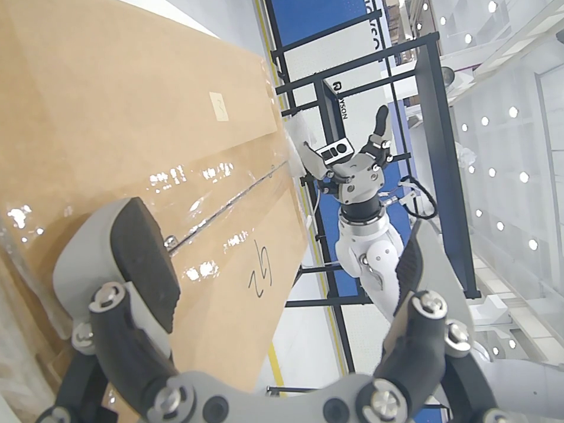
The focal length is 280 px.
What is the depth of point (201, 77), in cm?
22.8
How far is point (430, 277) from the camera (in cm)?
9.0
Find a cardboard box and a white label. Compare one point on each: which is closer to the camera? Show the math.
Cardboard box: pixel (58, 99), depth ≈ 11.5 cm
White label: pixel (218, 101), depth ≈ 24.9 cm
Comparison: 11.5 < 24.9
Closer: cardboard box
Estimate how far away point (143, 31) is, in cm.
17.4
